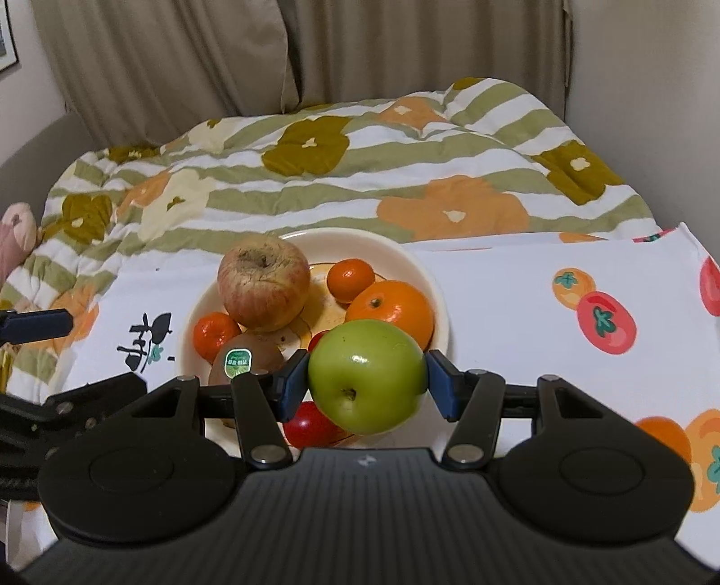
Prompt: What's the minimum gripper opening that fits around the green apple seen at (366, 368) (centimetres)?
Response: 4.5 centimetres

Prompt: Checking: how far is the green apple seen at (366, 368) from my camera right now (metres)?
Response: 0.114 metres

